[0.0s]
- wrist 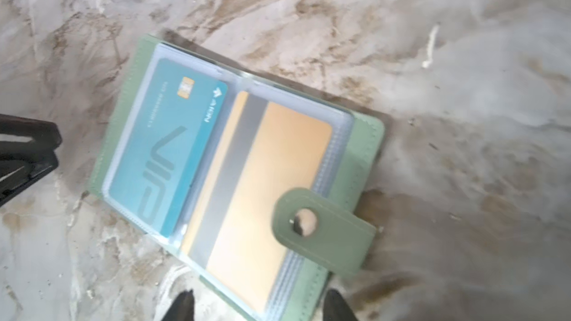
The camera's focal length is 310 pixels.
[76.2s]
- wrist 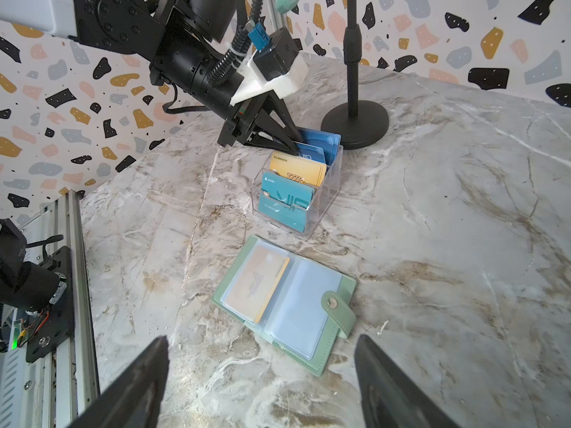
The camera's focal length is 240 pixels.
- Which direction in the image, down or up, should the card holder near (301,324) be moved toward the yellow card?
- up
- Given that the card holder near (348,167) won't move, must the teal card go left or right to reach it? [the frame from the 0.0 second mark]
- right
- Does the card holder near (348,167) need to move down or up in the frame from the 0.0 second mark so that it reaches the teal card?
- up
